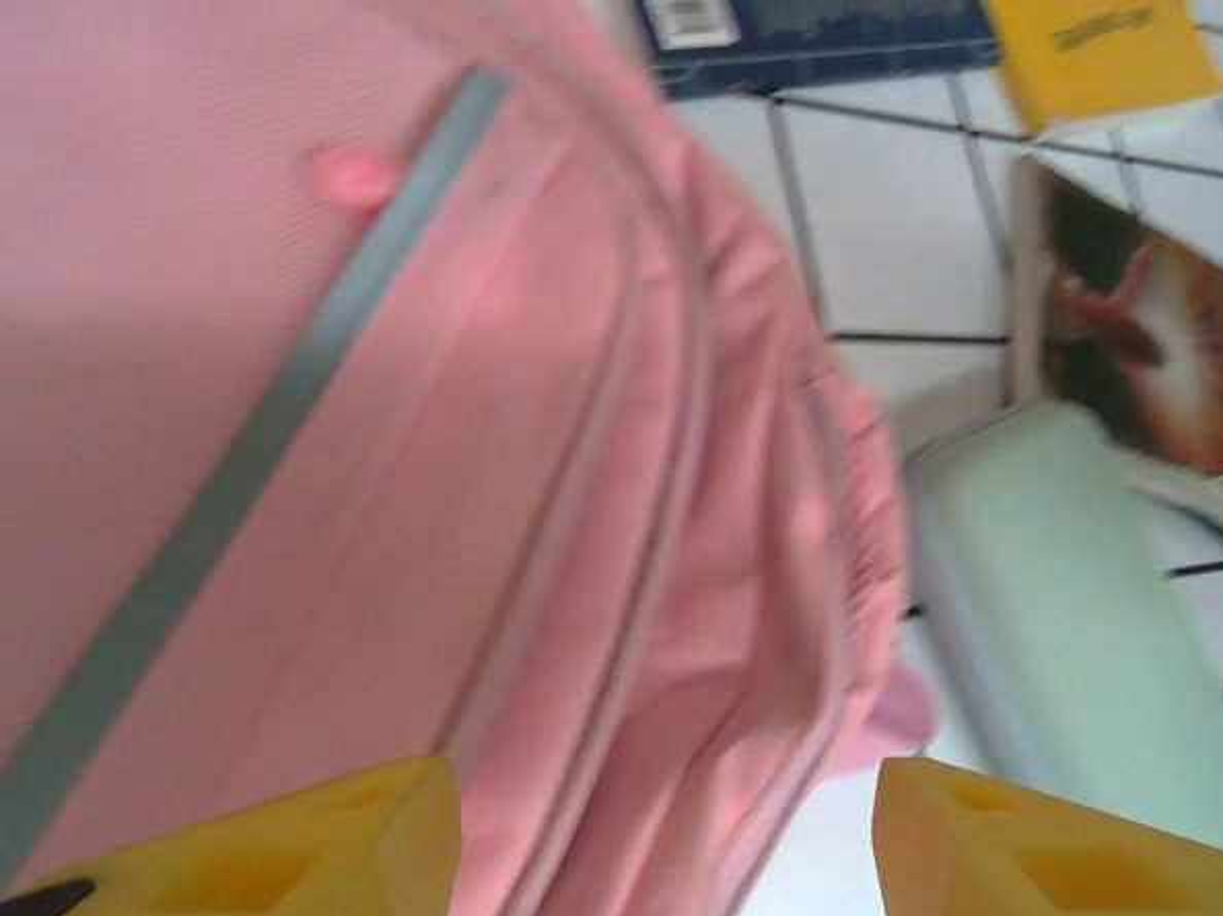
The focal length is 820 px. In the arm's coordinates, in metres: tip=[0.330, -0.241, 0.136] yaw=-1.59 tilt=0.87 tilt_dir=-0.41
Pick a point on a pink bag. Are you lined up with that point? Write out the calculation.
Pink bag: pixel (437, 427)
Going straight down, the gripper lands at: (512, 785)
Error right in the picture ~ -0.021 m
Error up in the picture ~ 0.069 m
Picture right, in the arm's axes = (cos(yaw), sin(yaw)) = (cos(-1.59), sin(-1.59)) = (-0.019, -1.000)
Picture up, in the arm's axes = (-sin(yaw), cos(yaw)) = (1.000, -0.019)
Move = error right * picture right + error up * picture up = -0.021 * (-0.019, -1.000) + 0.069 * (1.000, -0.019) = (0.069, 0.020) m
Target = tip + move = (0.330, -0.241) + (0.069, 0.020) = (0.399, -0.221) m
Length of the move = sqrt(0.069**2 + 0.020**2) = 0.072 m
Lined up (within 0.02 m)? 0.072 >= 0.02, so no
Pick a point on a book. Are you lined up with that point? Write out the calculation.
Book: pixel (711, 46)
Going straight down, the gripper lands at: (512, 785)
Error right in the picture ~ 0.066 m
Error up in the picture ~ 0.249 m
Picture right, in the arm's axes = (cos(yaw), sin(yaw)) = (cos(-1.59), sin(-1.59)) = (-0.019, -1.000)
Picture up, in the arm's axes = (-sin(yaw), cos(yaw)) = (1.000, -0.019)
Move = error right * picture right + error up * picture up = 0.066 * (-0.019, -1.000) + 0.249 * (1.000, -0.019) = (0.248, -0.071) m
Target = tip + move = (0.330, -0.241) + (0.248, -0.071) = (0.578, -0.312) m
Length of the move = sqrt(0.248**2 + (-0.071)**2) = 0.258 m
Lined up (within 0.02 m)? 0.258 >= 0.02, so no
